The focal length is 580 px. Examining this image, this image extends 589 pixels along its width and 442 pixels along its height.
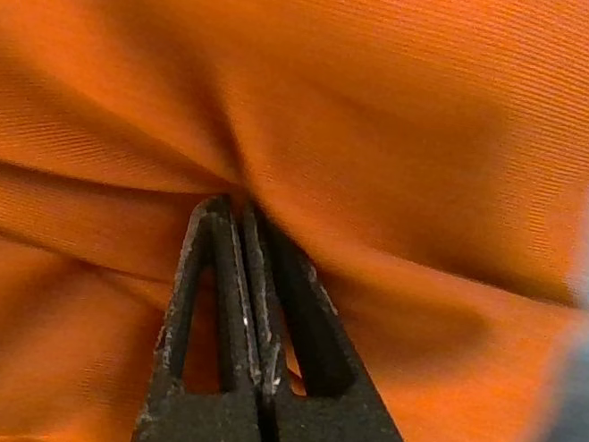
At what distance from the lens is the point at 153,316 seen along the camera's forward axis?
11.8 centimetres

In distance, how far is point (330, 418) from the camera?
84 mm

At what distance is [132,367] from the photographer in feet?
0.394

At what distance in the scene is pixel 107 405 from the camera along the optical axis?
122 mm

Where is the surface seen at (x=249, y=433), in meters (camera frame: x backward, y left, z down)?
(-0.079, 0.006, 0.029)

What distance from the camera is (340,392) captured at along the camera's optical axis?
8.9 cm

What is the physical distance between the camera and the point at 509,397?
138mm

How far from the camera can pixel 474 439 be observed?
5.40 inches

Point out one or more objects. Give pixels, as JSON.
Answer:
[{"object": "garment", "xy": [63, 73]}]

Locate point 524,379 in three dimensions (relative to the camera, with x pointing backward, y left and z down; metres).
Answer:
(-0.139, -0.050, 0.036)

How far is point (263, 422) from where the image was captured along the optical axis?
8.4 centimetres
